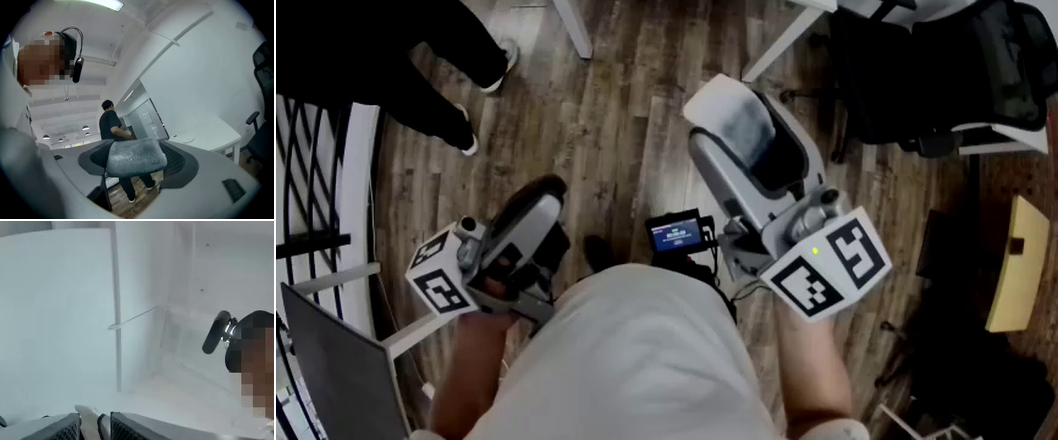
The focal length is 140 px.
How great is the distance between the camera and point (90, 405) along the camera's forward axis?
1.900 m

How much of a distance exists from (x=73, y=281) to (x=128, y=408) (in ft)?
6.913

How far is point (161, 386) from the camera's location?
2.763 m

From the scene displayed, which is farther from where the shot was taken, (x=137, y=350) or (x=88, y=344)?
(x=137, y=350)

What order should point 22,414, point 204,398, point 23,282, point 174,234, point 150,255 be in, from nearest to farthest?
point 23,282 → point 22,414 → point 150,255 → point 174,234 → point 204,398

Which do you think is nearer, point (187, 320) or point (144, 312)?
point (144, 312)

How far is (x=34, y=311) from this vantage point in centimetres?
97.4

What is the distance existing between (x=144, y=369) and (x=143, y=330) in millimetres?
827

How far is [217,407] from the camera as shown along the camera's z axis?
98.40 inches

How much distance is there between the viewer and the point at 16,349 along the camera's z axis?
92.4 cm

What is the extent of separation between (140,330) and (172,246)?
1328 mm

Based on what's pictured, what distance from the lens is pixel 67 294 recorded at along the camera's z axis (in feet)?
3.803

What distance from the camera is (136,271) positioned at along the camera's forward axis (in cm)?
164.9

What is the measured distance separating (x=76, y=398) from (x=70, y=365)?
1.802 feet

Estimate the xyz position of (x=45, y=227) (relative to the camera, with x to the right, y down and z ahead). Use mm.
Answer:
(-1768, -2257, 2295)

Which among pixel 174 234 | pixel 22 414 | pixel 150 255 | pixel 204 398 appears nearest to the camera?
pixel 22 414

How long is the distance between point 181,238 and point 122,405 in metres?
2.790

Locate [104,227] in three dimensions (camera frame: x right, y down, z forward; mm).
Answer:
(-283, -1080, 1313)

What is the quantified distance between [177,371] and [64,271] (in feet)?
8.206

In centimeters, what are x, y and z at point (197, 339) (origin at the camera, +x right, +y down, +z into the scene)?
(99.0, 14.0, 238.8)

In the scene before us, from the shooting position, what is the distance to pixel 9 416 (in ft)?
3.175

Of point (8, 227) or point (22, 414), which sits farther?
point (8, 227)

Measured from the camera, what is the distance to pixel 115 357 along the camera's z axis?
1.951m
